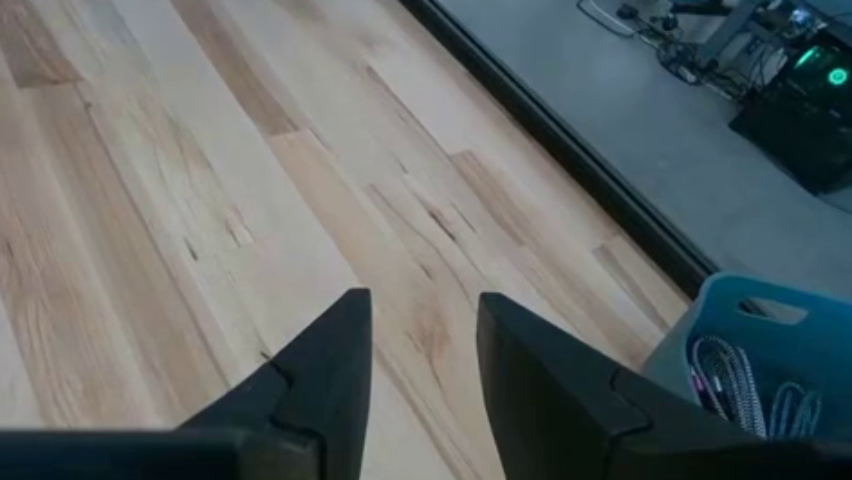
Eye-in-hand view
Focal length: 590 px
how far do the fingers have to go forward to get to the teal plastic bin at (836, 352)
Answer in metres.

0.213 m along the approach axis.

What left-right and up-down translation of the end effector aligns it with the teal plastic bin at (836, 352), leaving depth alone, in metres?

0.276 m to the right and 0.151 m down in the tool frame.

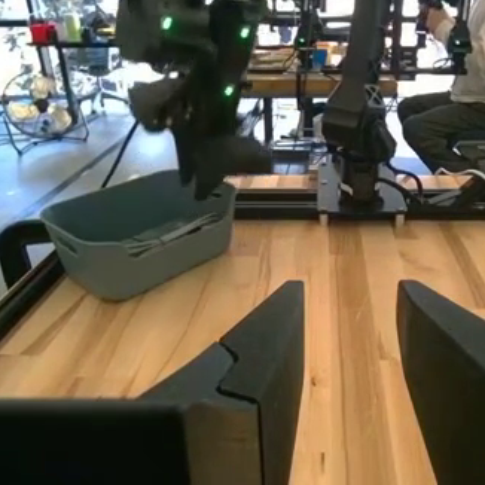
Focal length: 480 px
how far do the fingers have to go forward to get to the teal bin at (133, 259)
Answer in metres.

0.358 m along the approach axis.

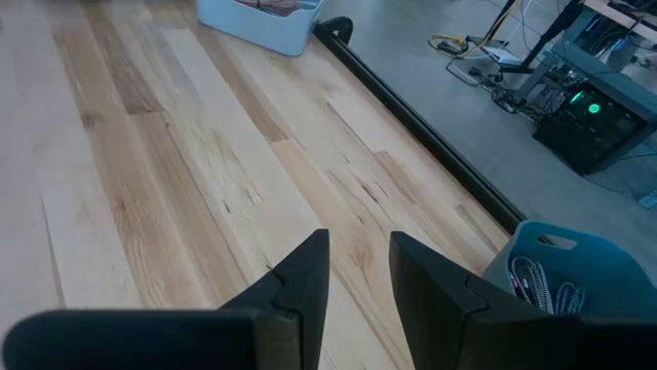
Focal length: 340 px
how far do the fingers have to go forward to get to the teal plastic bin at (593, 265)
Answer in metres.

0.213 m along the approach axis.

